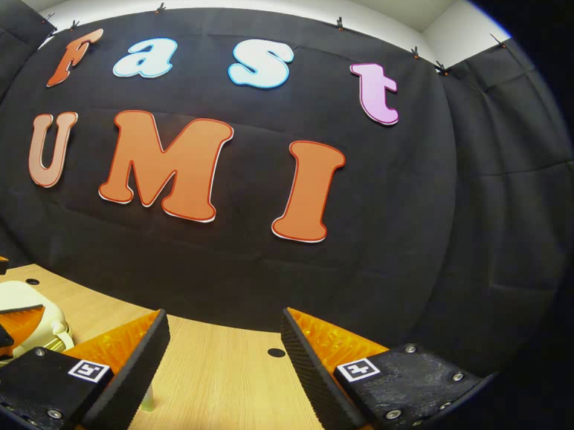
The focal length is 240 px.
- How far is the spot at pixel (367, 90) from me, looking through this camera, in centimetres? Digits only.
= 67.6
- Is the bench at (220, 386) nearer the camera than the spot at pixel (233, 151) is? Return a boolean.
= True
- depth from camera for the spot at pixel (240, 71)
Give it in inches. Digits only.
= 24.0
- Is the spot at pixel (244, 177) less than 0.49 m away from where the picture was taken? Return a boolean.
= False
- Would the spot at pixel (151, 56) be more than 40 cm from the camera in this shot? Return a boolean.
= True
